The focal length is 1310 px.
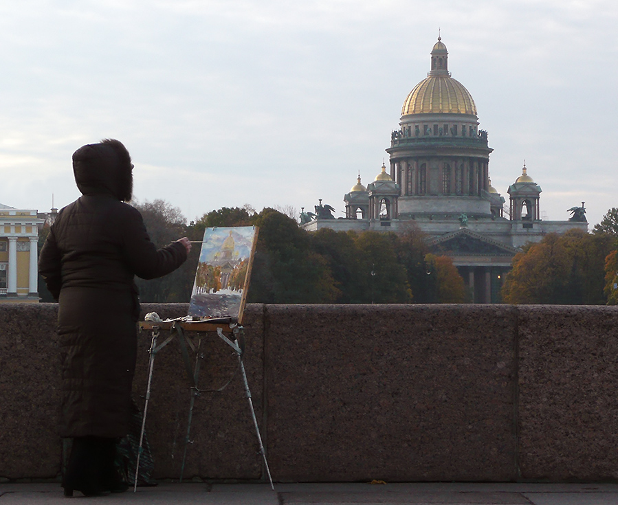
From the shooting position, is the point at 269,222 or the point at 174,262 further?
the point at 269,222

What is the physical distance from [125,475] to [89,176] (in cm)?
186

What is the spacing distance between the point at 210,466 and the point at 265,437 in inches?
15.8

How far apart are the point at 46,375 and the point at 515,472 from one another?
10.2ft

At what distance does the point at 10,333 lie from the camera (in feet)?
27.8

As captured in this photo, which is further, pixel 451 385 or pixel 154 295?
pixel 154 295

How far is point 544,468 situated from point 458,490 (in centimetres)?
65

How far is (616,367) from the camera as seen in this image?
8539 millimetres

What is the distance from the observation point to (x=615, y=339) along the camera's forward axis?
852cm

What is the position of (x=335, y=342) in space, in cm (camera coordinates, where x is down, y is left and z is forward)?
(59, -17, 854)

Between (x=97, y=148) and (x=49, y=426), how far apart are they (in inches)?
75.1

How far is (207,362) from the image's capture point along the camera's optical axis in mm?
8508

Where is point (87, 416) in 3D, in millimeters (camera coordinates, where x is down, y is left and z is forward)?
(961, 1295, 7680)

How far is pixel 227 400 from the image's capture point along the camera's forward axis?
28.0 feet

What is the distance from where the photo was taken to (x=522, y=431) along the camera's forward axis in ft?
28.1

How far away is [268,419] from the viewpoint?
8.59 metres

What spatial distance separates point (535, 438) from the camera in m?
8.55

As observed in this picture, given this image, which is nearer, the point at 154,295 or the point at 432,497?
the point at 432,497

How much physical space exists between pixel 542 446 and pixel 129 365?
2748 mm

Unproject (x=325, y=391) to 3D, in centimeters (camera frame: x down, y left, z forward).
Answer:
(91, -11, 855)

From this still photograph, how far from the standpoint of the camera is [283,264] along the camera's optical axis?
73.8 metres
